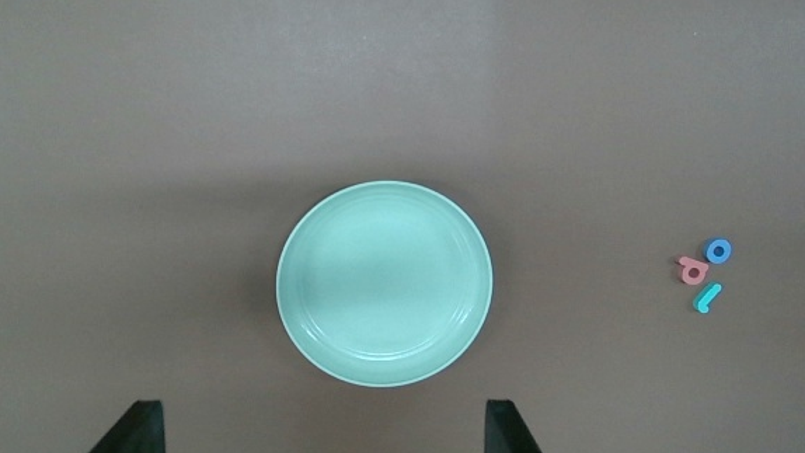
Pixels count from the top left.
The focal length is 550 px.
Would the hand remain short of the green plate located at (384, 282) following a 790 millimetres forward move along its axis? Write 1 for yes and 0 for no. 0
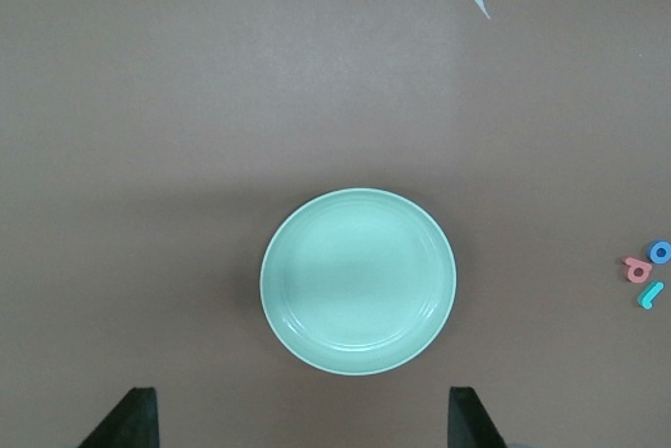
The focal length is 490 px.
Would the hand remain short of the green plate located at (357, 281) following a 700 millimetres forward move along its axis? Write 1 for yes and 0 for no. 0
